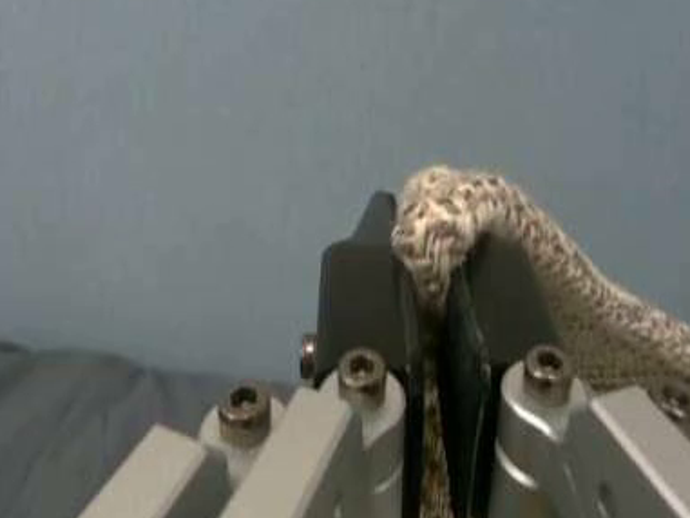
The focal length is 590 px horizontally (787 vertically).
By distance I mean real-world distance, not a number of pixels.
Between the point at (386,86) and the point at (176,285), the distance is 25 centimetres.
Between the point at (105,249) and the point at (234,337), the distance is 14 centimetres.
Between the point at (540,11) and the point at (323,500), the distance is 46 centimetres.
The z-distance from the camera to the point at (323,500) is 7 centimetres.
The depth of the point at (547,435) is 9 centimetres.
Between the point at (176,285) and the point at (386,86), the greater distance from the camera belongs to the point at (176,285).
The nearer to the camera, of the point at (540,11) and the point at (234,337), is the point at (540,11).
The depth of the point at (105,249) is 57 centimetres.
